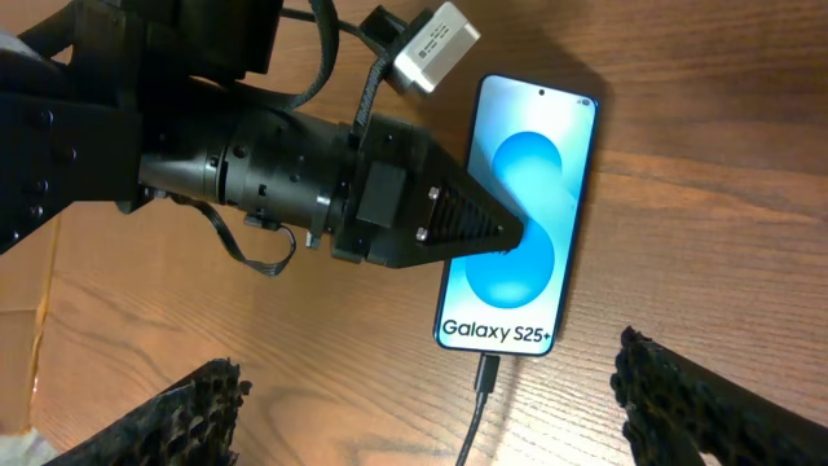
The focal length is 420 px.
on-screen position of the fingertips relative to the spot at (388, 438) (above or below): above
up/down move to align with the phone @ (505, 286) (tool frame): down by 6 cm
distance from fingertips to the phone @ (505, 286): 16 cm
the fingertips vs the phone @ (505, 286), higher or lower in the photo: lower
